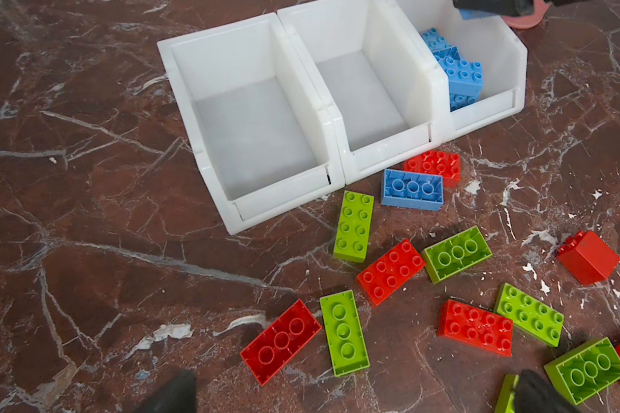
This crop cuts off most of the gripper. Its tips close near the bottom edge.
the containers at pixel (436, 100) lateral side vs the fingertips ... right
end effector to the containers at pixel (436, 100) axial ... 29.8 centimetres
